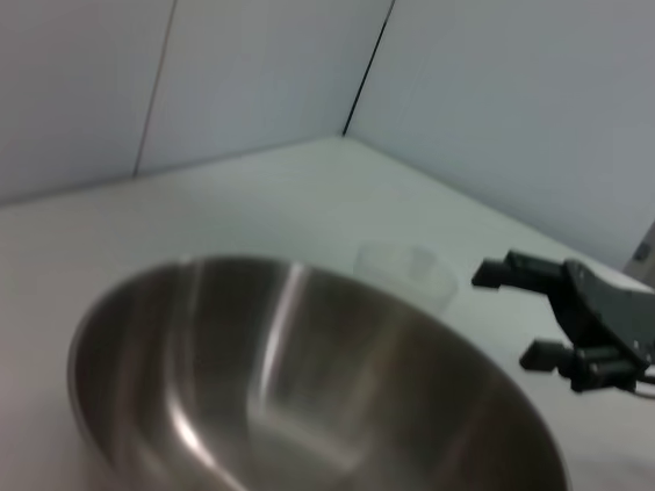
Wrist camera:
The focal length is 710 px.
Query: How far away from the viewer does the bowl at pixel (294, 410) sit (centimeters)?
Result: around 40.9 centimeters
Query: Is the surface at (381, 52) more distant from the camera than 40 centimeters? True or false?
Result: true
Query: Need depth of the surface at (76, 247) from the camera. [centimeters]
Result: around 54.6 centimeters
